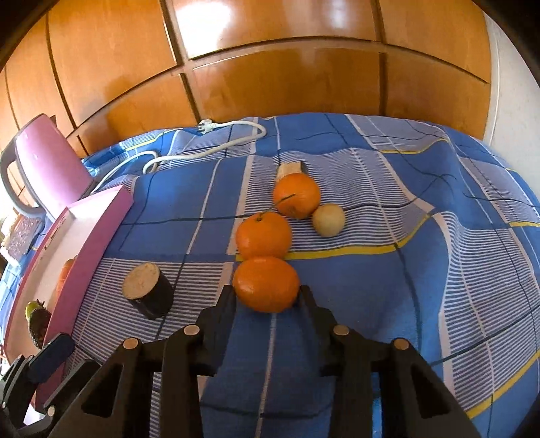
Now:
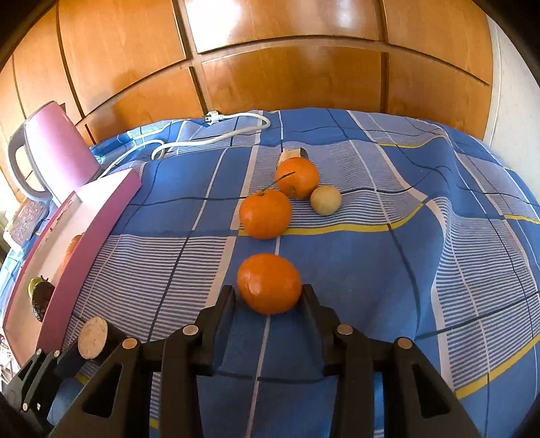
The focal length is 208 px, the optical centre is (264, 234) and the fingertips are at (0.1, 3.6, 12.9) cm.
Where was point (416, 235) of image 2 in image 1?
[422, 251]
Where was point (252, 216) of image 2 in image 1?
[249, 243]
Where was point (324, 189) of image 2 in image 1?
[327, 208]
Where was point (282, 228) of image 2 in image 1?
[283, 251]
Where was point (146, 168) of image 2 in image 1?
[138, 183]
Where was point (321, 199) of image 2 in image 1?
[324, 220]
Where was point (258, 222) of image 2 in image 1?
[256, 245]
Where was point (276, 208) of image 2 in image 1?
[275, 232]
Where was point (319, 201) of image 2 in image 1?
[321, 222]
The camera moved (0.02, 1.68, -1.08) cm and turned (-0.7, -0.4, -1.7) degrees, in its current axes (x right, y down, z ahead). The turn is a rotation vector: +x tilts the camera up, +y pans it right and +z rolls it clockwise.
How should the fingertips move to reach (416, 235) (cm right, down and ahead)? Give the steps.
Same point in image 1: (422, 251)
Lens distortion: too large to triangulate
Depth by eye ≈ 12.2 cm
Right of the camera ≈ 11.0 cm
Down from the camera ≈ 0.1 cm
Offset = (right, down, depth) - fingertips = (11.0, 0.1, 12.2) - (0.1, 3.6, 12.9) = (10.9, -3.5, -0.7) cm
Would the fingertips close on that exact spot? no
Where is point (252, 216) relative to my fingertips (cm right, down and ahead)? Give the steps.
Same point in image 1: (249, 243)
Lens distortion: small
With the camera's turn undone = (249, 243) rotated by (0.7, 0.4, 1.7) degrees = (250, 240)
Shift in y = 240 - 216 = 24 px
Pixels from centre = 240 - 234 = 6 px
Depth = (focal length · move down - pixels from centre · move ahead) / shift = (208 · 1.68 - 6 · (-1.08)) / 24 = (349.44 - (-6.48)) / 24 = 355.92 / 24 = 14.8 cm
Right of the camera = (x - centre x) · depth / focal length = (252 - 264) · 14.8 / 208 = -0.9 cm
Down from the camera = (y - centre y) · depth / focal length = (216 - 234) · 14.8 / 208 = -1.3 cm
Offset = (right, down, depth) - fingertips = (-0.9, -1.3, 14.8) - (0.1, 3.6, 12.9) = (-1.0, -4.9, 1.9) cm
Would the fingertips close on that exact spot? no
